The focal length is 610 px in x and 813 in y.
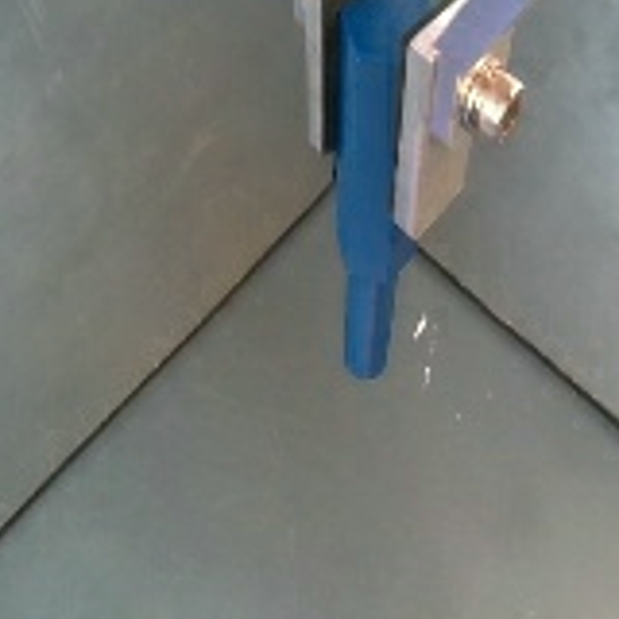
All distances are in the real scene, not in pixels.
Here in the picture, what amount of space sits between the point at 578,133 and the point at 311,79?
310mm

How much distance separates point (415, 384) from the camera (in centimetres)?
41.8

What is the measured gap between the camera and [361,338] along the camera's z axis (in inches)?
7.56

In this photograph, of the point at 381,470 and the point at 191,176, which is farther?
the point at 191,176

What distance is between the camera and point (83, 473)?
0.40m

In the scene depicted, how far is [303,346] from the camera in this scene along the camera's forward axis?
436mm

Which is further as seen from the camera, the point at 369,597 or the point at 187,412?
the point at 187,412

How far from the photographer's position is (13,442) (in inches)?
15.06

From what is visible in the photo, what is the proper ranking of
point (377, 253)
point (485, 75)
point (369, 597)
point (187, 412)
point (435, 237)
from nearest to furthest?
point (485, 75) → point (377, 253) → point (369, 597) → point (187, 412) → point (435, 237)

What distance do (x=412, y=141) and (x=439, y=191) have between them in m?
0.02

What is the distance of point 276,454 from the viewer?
401 millimetres

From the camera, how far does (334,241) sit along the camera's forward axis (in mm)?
477

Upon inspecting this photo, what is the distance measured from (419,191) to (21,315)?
317 millimetres

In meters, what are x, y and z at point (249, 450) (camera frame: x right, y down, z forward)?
(-0.039, 0.069, 0.403)

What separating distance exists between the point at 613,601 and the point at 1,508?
36.8cm

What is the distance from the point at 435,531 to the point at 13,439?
0.861 feet

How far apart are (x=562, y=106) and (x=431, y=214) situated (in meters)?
0.30

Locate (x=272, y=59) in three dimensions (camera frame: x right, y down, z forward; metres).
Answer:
(-0.028, -0.144, 0.464)

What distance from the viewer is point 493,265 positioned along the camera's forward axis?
43.4cm

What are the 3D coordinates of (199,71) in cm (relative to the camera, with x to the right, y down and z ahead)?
(-7.8, -12.8, 43.4)

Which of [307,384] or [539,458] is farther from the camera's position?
[307,384]

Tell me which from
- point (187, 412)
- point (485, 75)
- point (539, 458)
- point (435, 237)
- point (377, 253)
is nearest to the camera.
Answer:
point (485, 75)

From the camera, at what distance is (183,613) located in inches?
14.19
